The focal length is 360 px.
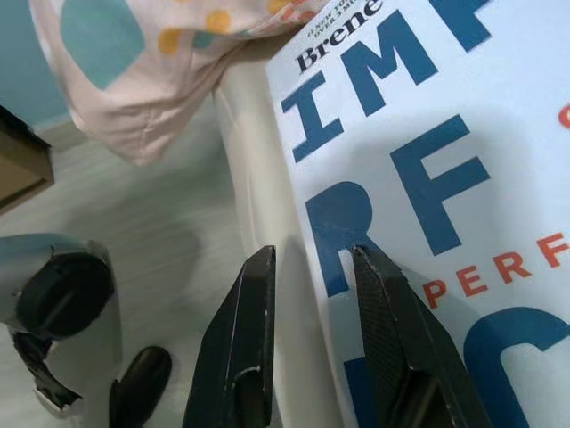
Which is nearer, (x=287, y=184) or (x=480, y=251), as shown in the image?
(x=480, y=251)

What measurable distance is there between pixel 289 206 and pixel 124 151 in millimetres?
138

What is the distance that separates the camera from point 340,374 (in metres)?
0.110

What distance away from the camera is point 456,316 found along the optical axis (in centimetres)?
9.8

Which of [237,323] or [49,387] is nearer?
[237,323]

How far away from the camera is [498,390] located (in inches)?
3.46

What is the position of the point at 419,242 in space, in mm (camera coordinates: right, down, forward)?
(41, 9, 111)

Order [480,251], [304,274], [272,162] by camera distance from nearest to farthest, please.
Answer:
1. [480,251]
2. [304,274]
3. [272,162]

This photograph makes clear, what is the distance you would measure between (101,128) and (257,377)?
0.193m

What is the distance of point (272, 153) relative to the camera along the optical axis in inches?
6.67

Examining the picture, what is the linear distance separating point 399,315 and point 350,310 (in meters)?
0.039

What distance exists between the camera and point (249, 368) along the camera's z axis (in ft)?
0.219

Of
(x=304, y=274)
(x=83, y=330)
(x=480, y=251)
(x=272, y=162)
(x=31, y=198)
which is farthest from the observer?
(x=31, y=198)

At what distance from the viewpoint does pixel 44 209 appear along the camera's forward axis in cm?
80.2

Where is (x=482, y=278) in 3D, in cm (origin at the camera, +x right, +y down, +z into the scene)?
(5.3, 1.8, 9.8)

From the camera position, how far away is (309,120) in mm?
159

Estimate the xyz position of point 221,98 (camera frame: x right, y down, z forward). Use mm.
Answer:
(-36, -64, 207)

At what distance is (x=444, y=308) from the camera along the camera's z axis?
0.101 m

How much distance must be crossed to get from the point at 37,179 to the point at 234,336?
0.908 metres

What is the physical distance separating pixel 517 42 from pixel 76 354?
424 millimetres

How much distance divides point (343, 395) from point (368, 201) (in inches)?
2.41

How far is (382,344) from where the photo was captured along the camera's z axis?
0.264 ft
